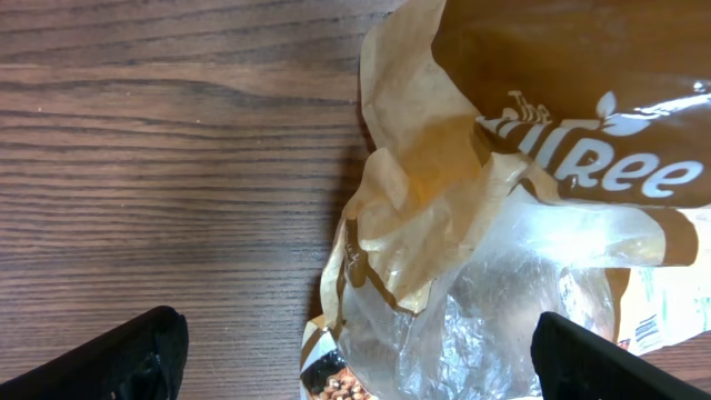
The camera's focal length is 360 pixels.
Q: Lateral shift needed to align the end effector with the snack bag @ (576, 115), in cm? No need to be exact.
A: right by 4
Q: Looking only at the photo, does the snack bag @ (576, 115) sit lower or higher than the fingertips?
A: higher
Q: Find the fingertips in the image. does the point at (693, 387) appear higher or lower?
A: lower
